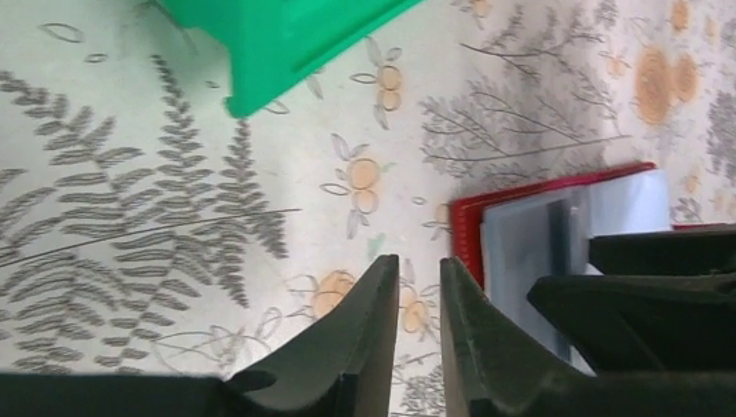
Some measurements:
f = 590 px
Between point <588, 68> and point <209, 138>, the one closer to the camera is point <209, 138>.
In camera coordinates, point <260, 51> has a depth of 13.4 centimeters.
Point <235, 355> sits 18.8 centimeters from the camera.
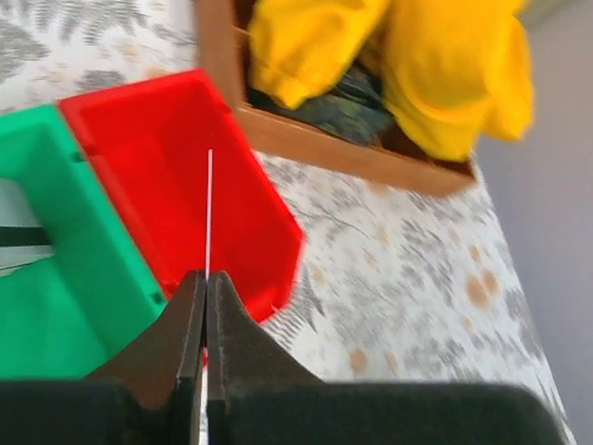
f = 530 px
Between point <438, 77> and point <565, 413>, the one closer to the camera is point <438, 77>.
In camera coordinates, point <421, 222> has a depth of 63.1 centimeters.
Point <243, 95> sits 43.4 centimeters from the camera.
